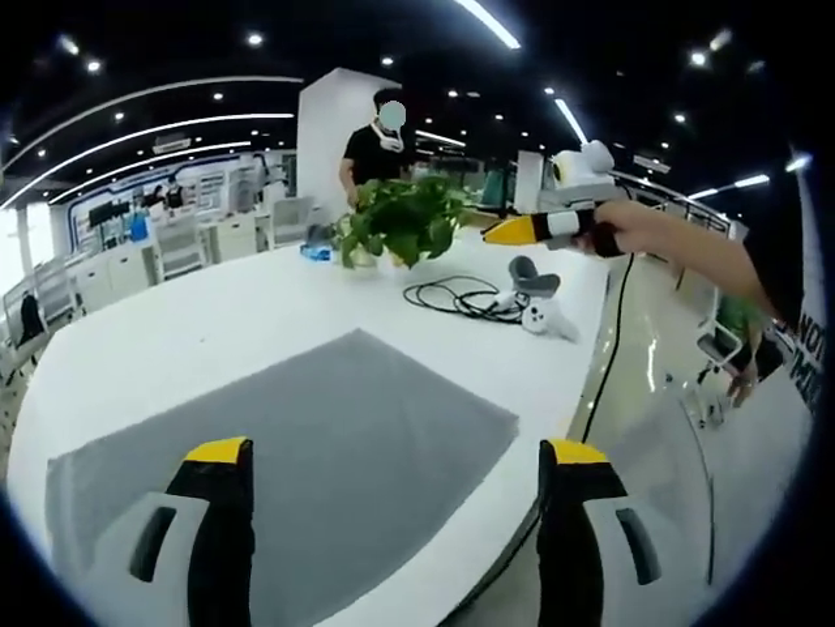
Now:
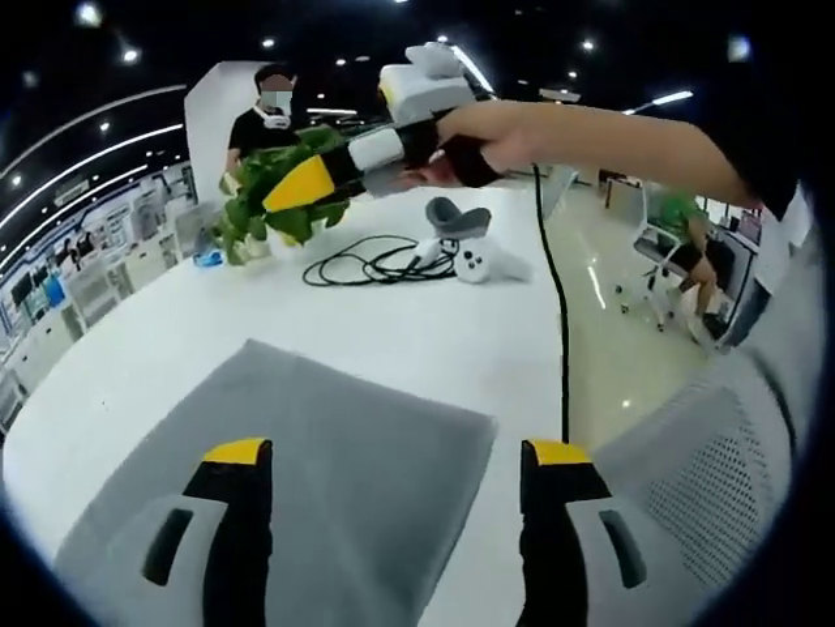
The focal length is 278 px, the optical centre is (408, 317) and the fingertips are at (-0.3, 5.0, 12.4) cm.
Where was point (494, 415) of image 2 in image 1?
[520, 415]
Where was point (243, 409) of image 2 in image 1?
[349, 376]
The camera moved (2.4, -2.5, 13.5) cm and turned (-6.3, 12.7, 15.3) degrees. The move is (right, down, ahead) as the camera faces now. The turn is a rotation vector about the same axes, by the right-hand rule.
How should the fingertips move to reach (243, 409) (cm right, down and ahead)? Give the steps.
Same point in image 1: (349, 376)
Lens distortion: too large to triangulate
Depth by eye ≈ 25.1 cm
Right of the camera ≈ -18.0 cm
Down from the camera ≈ 10.0 cm
Offset = (right, down, depth) - fingertips = (-18.0, 10.0, 25.1) - (-0.3, 5.0, 12.4) = (-17.7, 5.0, 12.7) cm
Between the fingers? no
